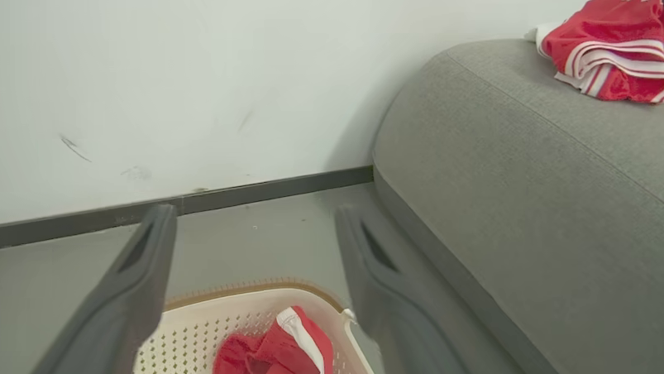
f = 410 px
Depth check: is the surface at (x=444, y=127) in front of the surface at (x=640, y=184) from the camera's point of view?
A) Yes B) No
-> B)
Which has the lower depth value, the surface at (x=250, y=122) or the surface at (x=497, y=171)?
A) the surface at (x=250, y=122) B) the surface at (x=497, y=171)
-> B)
Is the surface at (x=265, y=206) at less than 50 cm from the camera?
A) No B) Yes
-> A)
Find the depth of the surface at (x=145, y=69).
A) 23.3 cm B) 50.3 cm
-> B)
Give me the depth of the surface at (x=556, y=357).
A) 54.6 cm B) 116.0 cm C) 246.5 cm
-> A)
Distance, the surface at (x=556, y=357) to the surface at (x=497, y=171)?
A) 23.5 cm B) 11.7 cm C) 2.9 cm D) 5.8 cm
-> A)
